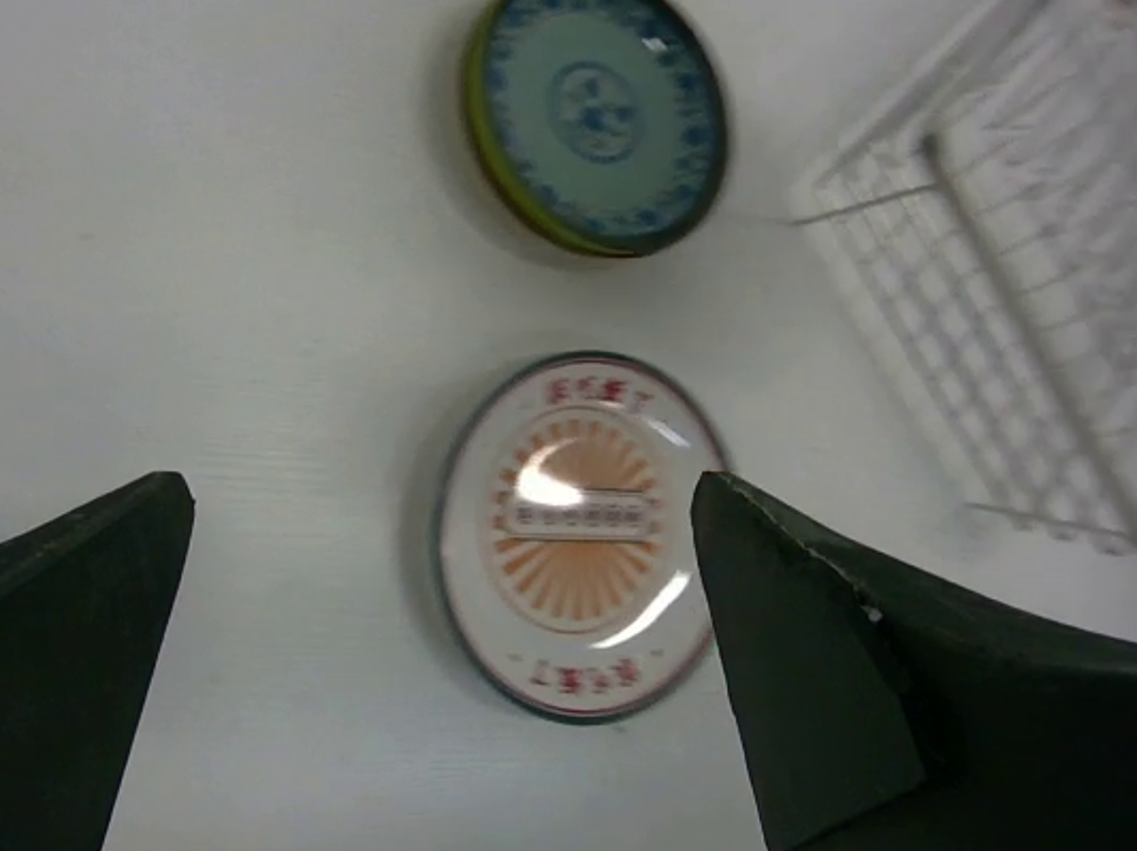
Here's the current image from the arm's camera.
For a two-finger grasp, how wide is the blue-patterned plate seen at x=598, y=124? Answer in metres.

0.147

Distance, the dish rack seen at x=990, y=141 to the white plate seen at x=564, y=551? Answer in metres.

0.467

Range to the white plate seen at x=564, y=551? Answer in metres.

0.409

